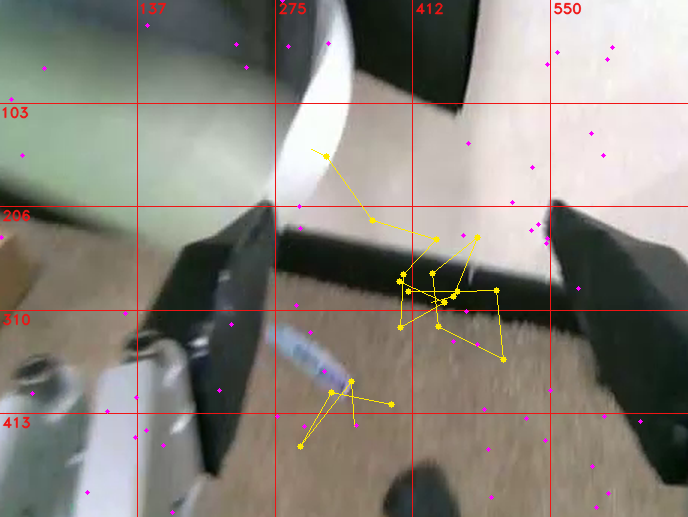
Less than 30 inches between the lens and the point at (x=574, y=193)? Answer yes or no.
yes
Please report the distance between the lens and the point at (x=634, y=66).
Estimated at 14.4 inches.
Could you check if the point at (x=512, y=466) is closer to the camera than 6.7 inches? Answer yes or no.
no
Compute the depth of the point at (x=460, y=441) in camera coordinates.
17.2 inches from the camera.
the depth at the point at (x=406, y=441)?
17.3 inches or so.
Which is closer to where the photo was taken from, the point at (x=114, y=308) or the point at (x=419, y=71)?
Closer: the point at (x=419, y=71)
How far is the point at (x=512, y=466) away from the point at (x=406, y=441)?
About 3.7 inches.
